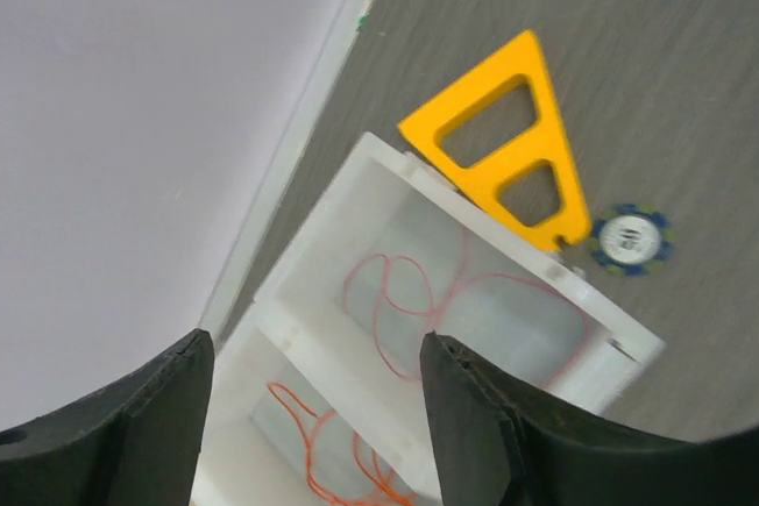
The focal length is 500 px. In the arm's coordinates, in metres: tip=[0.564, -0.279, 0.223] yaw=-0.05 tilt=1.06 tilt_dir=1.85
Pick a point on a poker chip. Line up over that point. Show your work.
Poker chip: at (630, 240)
Spot straight below the gripper: (477, 335)
Gap right in the image ≈ 0.085 m
Gap up in the image ≈ 0.052 m
Image right, in the arm's axes = (cos(yaw), sin(yaw)) = (cos(-0.05), sin(-0.05)) = (0.999, -0.050)
Image up, in the arm's axes = (-sin(yaw), cos(yaw)) = (0.050, 0.999)
Move = gap right · image right + gap up · image up = 0.085 · (0.999, -0.050) + 0.052 · (0.050, 0.999) = (0.088, 0.048) m
New position = tip + move = (0.564, -0.279) + (0.088, 0.048) = (0.652, -0.231) m
Distance to move = √(0.088² + 0.048²) = 0.100 m
Already lined up (within 0.02 m)? 0.100 ≥ 0.02, so no
